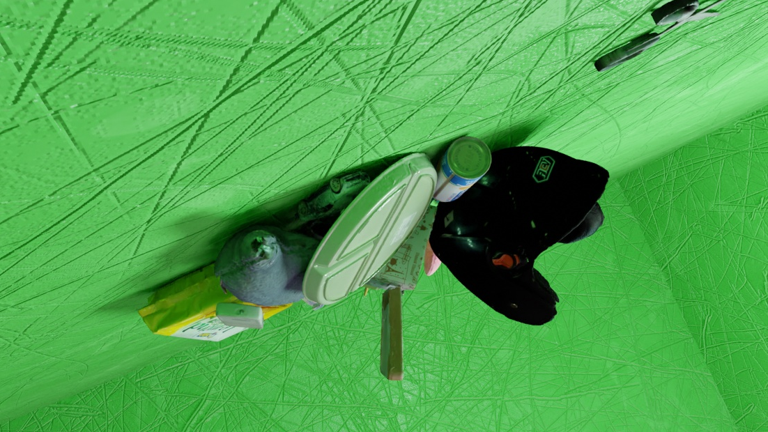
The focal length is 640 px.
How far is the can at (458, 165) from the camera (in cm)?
81.3
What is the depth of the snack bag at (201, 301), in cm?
99.5
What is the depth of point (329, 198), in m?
0.713
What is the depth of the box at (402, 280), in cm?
97.6
